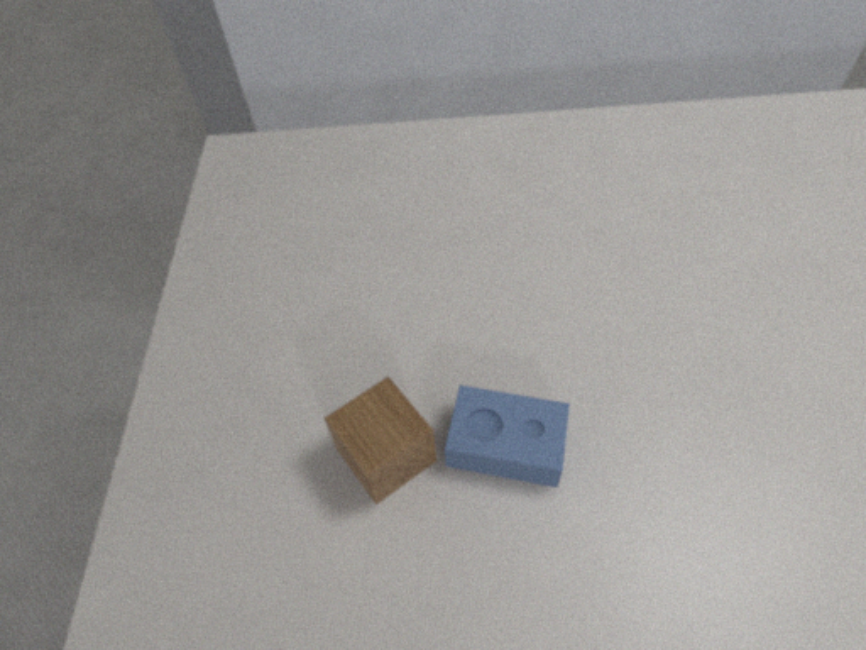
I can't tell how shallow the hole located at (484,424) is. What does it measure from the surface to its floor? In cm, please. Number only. 0.4
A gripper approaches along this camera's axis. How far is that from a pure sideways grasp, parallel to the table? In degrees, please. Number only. 54
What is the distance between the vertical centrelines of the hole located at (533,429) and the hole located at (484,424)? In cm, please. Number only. 2.8
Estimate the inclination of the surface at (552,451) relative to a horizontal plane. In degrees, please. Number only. 0
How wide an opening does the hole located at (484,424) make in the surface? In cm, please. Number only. 2.1
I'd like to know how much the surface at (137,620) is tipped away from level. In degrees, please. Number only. 0
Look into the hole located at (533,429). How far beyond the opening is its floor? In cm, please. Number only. 0.4
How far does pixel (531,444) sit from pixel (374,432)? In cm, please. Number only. 8.8
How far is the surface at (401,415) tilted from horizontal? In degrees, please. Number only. 0
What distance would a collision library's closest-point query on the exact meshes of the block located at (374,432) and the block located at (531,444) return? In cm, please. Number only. 0.6
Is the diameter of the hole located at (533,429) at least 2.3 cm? no
